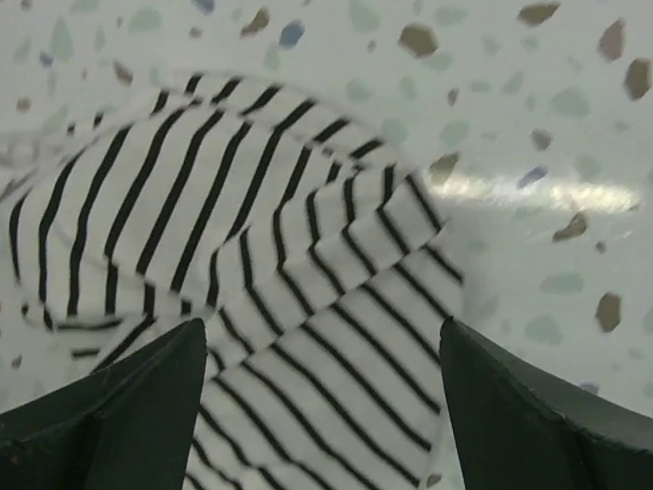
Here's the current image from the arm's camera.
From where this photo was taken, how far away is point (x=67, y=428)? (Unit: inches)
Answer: Roughly 2.8 in
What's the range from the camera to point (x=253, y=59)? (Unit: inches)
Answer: Roughly 12.0 in
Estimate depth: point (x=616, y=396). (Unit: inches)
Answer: Roughly 10.5 in
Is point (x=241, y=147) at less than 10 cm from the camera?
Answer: Nope
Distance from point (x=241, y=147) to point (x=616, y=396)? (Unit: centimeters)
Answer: Roughly 23.3 cm
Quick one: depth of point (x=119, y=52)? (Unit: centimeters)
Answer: Roughly 32.0 cm
